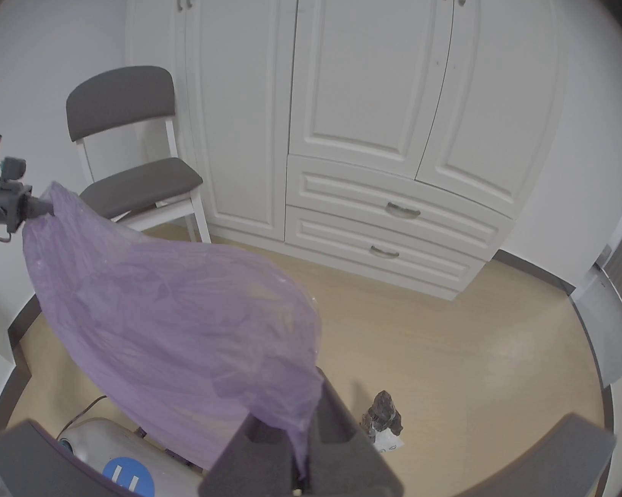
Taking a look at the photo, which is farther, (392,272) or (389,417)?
(392,272)

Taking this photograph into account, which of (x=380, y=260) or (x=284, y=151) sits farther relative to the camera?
(x=380, y=260)

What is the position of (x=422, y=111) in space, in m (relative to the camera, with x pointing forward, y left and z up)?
(0.434, -0.301, 0.367)

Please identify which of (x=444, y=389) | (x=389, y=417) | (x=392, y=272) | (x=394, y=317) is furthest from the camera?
(x=392, y=272)

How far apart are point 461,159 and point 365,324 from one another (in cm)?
60.4

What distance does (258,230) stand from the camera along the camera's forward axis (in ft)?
2.761

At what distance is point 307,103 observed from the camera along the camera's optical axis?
19.69 inches

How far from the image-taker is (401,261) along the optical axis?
73.0 cm

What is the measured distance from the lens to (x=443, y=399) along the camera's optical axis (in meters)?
0.452

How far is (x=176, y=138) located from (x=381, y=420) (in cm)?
113.5

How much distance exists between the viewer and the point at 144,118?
0.472m

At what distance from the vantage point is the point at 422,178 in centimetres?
53.9

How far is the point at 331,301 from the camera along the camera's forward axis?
720 mm

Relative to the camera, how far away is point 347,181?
0.608m

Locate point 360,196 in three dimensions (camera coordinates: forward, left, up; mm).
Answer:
(625, -161, 169)

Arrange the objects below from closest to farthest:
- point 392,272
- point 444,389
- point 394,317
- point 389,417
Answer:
1. point 389,417
2. point 444,389
3. point 394,317
4. point 392,272

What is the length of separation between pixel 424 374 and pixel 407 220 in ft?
1.666

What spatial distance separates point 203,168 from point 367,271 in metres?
0.802

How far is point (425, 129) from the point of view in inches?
18.11

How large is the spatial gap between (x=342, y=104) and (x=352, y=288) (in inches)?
25.15

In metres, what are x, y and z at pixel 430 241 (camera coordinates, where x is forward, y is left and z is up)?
(0.641, -0.421, 0.030)

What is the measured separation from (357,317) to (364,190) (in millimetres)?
432

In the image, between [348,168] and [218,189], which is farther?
[218,189]
